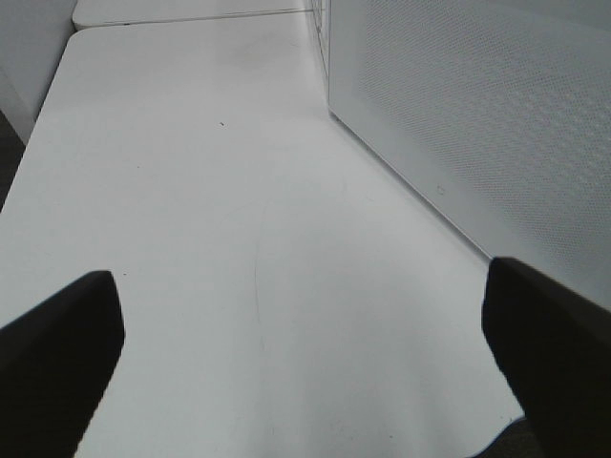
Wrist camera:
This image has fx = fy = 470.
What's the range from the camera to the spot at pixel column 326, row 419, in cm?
33.4
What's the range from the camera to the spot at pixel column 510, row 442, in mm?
322
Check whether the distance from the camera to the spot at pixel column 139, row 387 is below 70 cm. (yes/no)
yes
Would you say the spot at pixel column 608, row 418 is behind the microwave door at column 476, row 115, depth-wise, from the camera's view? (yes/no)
no
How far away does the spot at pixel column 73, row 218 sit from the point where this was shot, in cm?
45.6
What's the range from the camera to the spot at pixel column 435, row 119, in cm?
38.4
